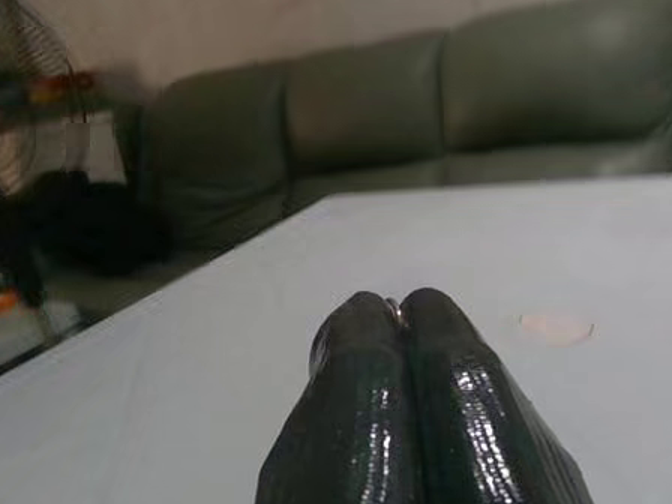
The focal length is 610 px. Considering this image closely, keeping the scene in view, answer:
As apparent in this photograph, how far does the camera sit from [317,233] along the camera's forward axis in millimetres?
745

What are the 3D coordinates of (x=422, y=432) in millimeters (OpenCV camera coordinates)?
(9, 20, 66)

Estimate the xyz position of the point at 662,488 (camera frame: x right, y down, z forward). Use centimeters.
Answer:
(13.6, 9.9, 24.5)

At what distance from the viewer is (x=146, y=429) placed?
0.37 metres

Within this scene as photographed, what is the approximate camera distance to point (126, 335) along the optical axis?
51.9cm

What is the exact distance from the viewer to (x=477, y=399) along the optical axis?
0.213ft

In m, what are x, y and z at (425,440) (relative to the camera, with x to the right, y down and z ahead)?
(0.010, 0.020, 0.065)

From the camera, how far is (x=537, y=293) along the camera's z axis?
453mm

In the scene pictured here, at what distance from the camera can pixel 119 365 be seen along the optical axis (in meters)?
0.46

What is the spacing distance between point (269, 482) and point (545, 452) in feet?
0.10

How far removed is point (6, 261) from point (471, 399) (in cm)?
121.6

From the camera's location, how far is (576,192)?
798 mm

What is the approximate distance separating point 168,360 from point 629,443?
0.32m

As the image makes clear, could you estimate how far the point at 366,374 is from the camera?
0.07 metres

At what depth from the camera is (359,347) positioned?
0.243 ft
